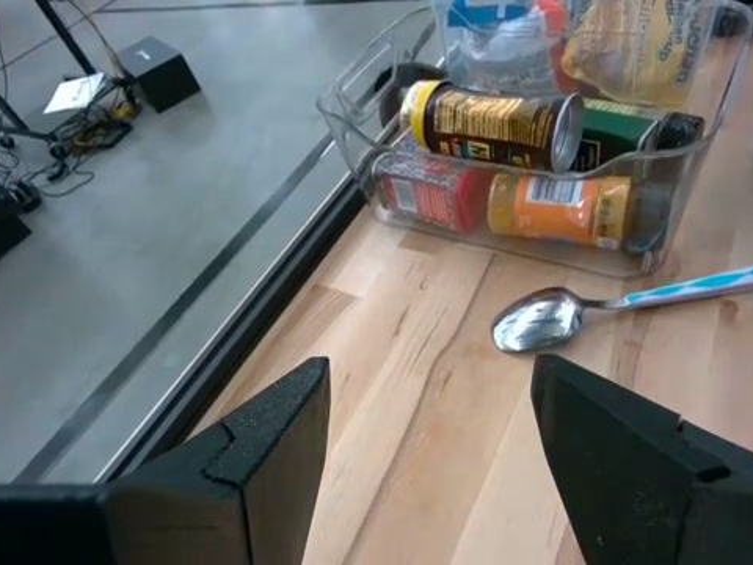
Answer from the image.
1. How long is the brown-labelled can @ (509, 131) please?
5 in or so.
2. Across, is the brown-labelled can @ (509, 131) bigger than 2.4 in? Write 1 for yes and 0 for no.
0
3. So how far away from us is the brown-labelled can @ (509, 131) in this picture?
13 in.
